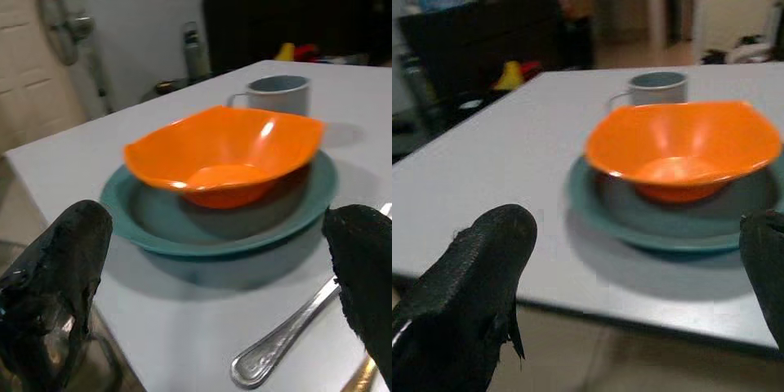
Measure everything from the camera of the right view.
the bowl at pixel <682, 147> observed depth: 37.6 centimetres
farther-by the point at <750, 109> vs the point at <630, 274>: 7.2 centimetres
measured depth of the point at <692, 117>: 37.7 centimetres
